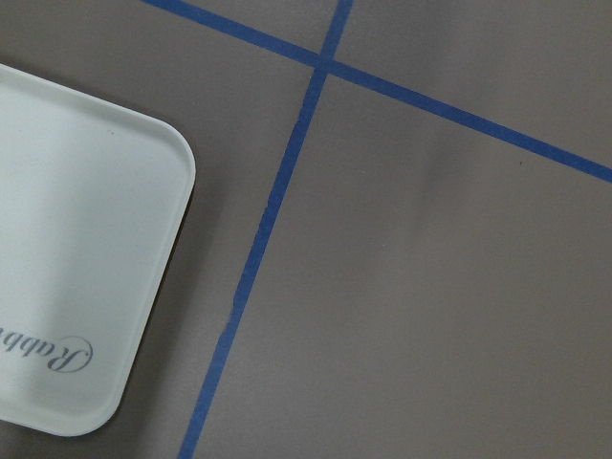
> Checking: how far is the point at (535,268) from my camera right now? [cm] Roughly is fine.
34cm
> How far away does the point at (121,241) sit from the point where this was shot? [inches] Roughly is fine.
12in
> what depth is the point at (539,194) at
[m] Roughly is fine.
0.34m
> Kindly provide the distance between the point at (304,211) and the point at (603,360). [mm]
265mm
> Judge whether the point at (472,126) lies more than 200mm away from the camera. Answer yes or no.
Yes
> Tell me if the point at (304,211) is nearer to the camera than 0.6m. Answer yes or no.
Yes
